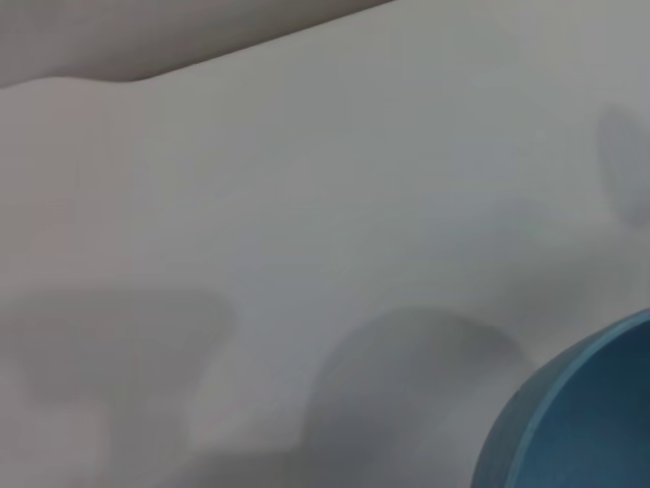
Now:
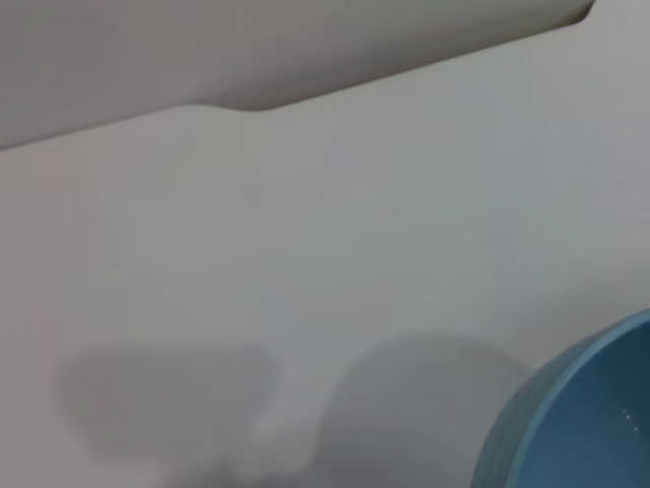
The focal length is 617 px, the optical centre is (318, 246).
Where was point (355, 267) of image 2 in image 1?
[246, 269]
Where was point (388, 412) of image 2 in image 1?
[284, 437]
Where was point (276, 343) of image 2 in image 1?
[153, 367]
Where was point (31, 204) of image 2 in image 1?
out of view
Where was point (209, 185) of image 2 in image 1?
[69, 179]
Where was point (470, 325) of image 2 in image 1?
[375, 327]
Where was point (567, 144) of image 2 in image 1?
[478, 111]
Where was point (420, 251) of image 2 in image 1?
[320, 244]
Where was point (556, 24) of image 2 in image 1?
out of view
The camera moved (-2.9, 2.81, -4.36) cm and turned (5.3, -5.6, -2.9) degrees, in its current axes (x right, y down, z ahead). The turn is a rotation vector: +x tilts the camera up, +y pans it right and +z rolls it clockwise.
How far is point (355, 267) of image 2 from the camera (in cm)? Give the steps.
In image 1: (246, 269)
Lens distortion: small
Corrected for the turn = (246, 269) rotated by (-5.3, 5.6, 2.9) degrees = (304, 324)
Shift in y = 324 - 267 = 57 px
Pixels from centre = 324 - 246 = 78 px
Depth = (focal length * move down - pixels from centre * move ahead) / shift = (617 * 2.81 - 78 * (-4.36)) / 57 = (1733.77 - (-340.08)) / 57 = 2073.85 / 57 = 36.4 cm
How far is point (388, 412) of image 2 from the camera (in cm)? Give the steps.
In image 1: (284, 437)
Lens distortion: small
Corrected for the turn = (284, 437) rotated by (-5.3, 5.6, 2.9) degrees = (333, 501)
Shift in y = 501 - 412 = 89 px
Pixels from centre = 501 - 246 = 255 px
Depth = (focal length * move down - pixels from centre * move ahead) / shift = (617 * 2.81 - 255 * (-4.36)) / 89 = (1733.77 - (-1111.8)) / 89 = 2845.57 / 89 = 32.0 cm
